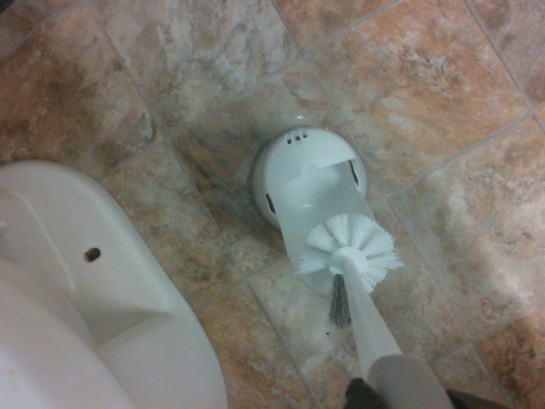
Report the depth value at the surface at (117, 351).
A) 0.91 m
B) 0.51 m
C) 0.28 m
B
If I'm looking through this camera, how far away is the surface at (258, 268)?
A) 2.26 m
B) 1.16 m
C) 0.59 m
C
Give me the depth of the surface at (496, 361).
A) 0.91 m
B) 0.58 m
B
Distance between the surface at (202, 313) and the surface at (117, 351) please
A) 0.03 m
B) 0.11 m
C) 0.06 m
B
